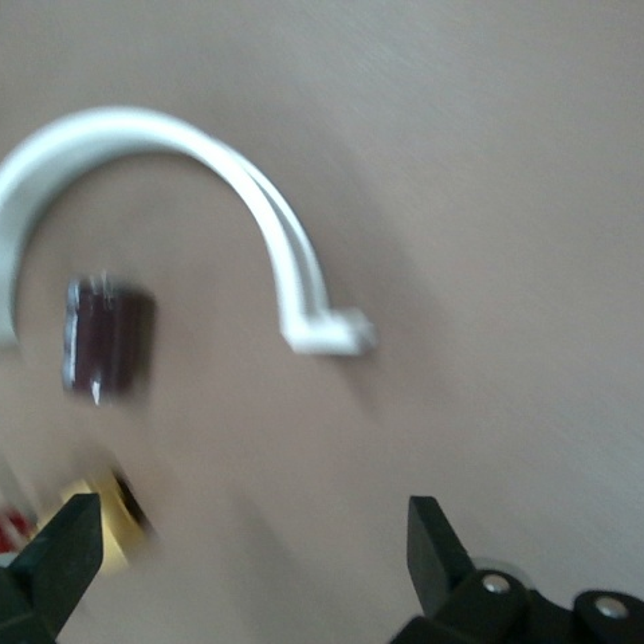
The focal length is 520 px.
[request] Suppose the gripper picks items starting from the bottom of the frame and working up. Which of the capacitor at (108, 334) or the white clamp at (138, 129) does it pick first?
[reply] The capacitor
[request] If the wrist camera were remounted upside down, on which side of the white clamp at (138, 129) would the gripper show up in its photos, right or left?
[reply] Left
